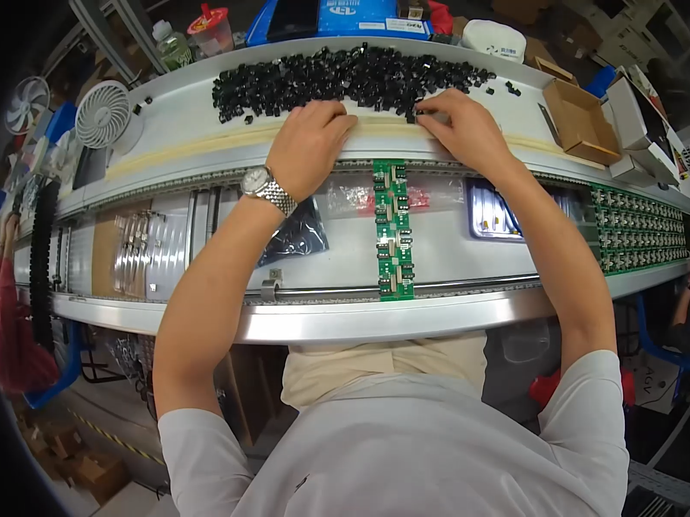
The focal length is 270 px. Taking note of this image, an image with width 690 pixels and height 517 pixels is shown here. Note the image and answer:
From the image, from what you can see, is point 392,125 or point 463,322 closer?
point 463,322

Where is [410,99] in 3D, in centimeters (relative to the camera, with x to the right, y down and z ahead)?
(8.6, -22.8, 32.2)

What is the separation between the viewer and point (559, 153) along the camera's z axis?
32.2cm

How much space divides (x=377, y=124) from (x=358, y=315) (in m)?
0.254

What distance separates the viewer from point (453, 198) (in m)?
0.418

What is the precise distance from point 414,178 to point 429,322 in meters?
0.240

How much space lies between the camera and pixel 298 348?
500mm

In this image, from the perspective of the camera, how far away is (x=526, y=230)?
0.894ft

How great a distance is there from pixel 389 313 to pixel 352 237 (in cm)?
16.5

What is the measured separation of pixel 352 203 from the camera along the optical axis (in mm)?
418

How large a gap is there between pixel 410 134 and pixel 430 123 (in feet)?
0.115

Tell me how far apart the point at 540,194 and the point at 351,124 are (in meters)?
0.246

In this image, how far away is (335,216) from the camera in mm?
434

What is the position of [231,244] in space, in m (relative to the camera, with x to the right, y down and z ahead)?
(-0.125, -0.015, 0.270)

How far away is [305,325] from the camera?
30.7 cm

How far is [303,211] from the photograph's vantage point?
42.6 centimetres

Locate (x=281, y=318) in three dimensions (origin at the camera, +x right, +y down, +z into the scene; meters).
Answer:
(-0.078, 0.071, 0.308)

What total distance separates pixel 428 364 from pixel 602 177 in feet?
1.716

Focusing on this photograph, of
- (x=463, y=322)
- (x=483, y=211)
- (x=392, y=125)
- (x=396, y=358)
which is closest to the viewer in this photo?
(x=463, y=322)

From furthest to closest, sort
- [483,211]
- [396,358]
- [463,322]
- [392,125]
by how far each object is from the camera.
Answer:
[396,358]
[483,211]
[392,125]
[463,322]

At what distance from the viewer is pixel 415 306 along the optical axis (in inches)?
12.11

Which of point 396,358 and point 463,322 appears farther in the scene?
point 396,358
